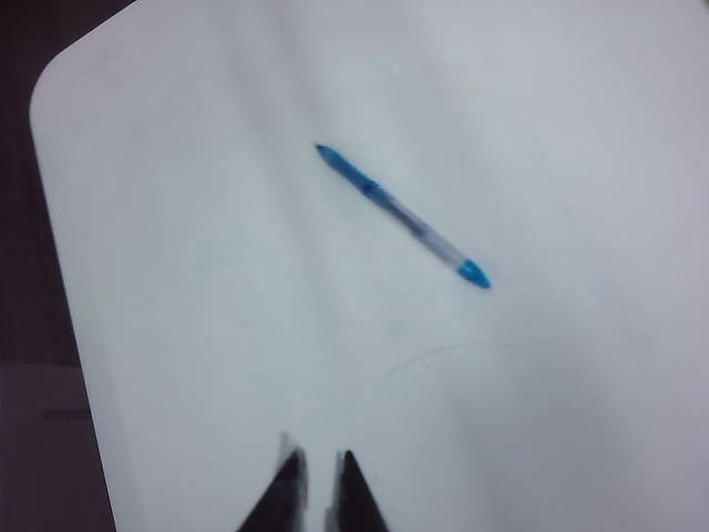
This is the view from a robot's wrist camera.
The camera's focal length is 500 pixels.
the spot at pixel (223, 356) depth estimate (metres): 0.32
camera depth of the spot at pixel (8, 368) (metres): 0.50
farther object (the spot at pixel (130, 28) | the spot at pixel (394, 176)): spot at pixel (130, 28)
